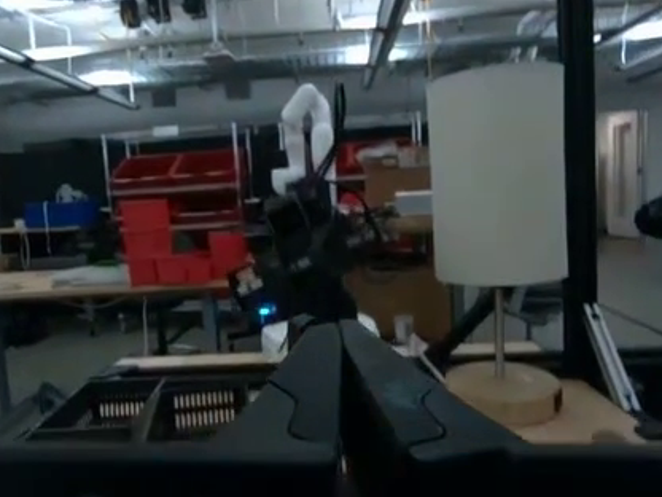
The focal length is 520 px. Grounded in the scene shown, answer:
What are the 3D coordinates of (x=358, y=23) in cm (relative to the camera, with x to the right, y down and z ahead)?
(21.7, -182.6, 423.2)

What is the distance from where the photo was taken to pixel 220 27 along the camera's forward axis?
13.577 feet

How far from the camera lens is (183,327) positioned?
3125 millimetres

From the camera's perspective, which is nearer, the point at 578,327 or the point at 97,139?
the point at 578,327

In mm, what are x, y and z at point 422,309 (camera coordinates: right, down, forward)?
(416, 284, 2406)

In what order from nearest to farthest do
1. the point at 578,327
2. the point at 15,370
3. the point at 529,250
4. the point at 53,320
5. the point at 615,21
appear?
the point at 529,250 → the point at 578,327 → the point at 15,370 → the point at 53,320 → the point at 615,21

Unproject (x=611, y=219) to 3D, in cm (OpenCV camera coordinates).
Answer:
(266.7, -27.8, 508.4)

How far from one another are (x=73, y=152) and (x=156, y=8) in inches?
60.76

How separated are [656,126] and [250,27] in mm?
3808

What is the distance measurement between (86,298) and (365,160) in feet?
4.95

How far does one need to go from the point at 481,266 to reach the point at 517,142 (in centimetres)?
14.6

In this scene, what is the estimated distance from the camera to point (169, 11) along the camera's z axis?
12.906 ft

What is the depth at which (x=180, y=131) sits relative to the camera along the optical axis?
15.398 feet

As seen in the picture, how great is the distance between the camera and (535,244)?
0.60 metres

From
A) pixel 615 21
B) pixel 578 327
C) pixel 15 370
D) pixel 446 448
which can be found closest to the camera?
pixel 446 448

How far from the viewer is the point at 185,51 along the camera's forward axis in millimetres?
4546

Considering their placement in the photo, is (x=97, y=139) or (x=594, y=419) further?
(x=97, y=139)

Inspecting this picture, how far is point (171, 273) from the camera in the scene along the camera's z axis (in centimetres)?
219.8

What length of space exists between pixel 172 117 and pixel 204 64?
56.8 cm

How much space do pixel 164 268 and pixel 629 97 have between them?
4717 millimetres

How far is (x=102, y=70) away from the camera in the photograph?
4528mm

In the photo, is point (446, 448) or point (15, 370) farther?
point (15, 370)

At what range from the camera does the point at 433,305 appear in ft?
7.89
